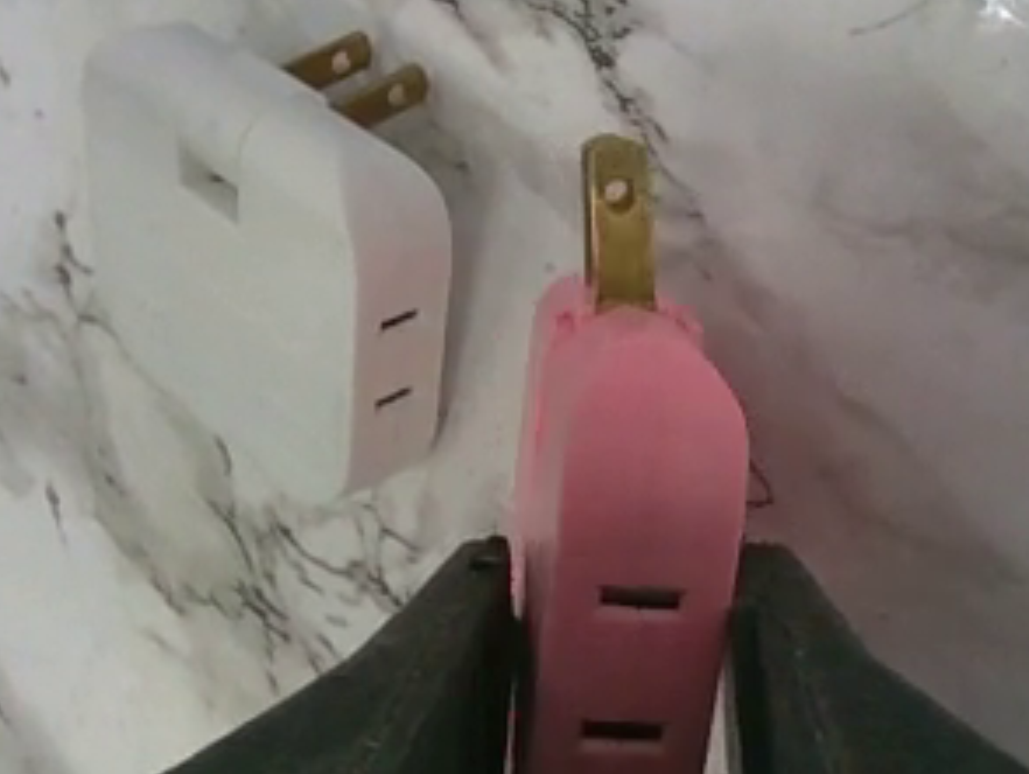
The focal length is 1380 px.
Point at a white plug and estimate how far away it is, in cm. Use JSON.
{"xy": [274, 246], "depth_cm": 18.2}
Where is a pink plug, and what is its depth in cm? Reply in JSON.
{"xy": [631, 439], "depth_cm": 11.9}
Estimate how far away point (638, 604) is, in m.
0.12
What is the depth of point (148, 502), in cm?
24.8
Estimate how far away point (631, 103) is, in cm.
17.9
